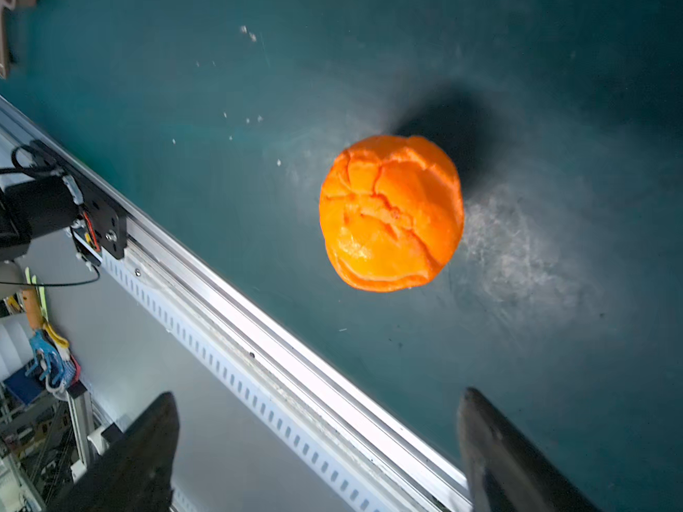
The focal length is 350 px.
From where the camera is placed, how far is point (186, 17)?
233mm

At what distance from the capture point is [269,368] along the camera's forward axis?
345mm

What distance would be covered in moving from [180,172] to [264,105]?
0.12m

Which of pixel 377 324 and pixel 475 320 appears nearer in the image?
pixel 475 320

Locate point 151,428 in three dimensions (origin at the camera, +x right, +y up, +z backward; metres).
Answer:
(-0.045, -0.037, -0.082)

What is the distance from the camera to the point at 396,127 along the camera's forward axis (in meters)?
0.19

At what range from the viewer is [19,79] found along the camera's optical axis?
391 mm

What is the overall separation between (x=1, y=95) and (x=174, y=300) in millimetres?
397

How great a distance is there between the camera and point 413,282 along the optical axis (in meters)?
0.16

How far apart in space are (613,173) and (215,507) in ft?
2.02

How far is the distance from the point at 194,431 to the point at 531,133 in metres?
0.51

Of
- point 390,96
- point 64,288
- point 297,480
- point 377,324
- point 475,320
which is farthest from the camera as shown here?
point 64,288

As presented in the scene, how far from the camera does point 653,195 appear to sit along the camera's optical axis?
15.7cm

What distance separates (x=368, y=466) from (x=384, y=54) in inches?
11.63

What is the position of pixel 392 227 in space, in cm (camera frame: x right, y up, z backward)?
(2.1, 1.2, -15.3)

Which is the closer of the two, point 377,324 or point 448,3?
point 448,3

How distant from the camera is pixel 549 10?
146 mm

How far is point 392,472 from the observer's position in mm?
307

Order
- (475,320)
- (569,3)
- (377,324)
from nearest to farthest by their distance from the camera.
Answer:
(569,3) → (475,320) → (377,324)

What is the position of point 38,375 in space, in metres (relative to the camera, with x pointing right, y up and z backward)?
(-0.684, -0.251, -0.756)

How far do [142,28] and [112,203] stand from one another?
0.639ft

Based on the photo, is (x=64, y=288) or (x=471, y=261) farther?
(x=64, y=288)

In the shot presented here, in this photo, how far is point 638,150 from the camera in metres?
0.15
